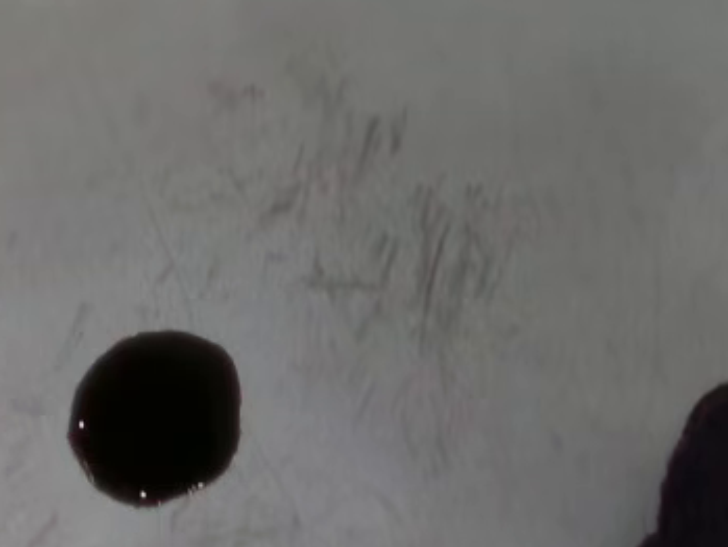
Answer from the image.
how wide would u say the stain is
Report lengths in mm.

approximately 30 millimeters

Tell me the distance from the viewpoint to the stain. Report lengths in mm.

approximately 227 millimeters

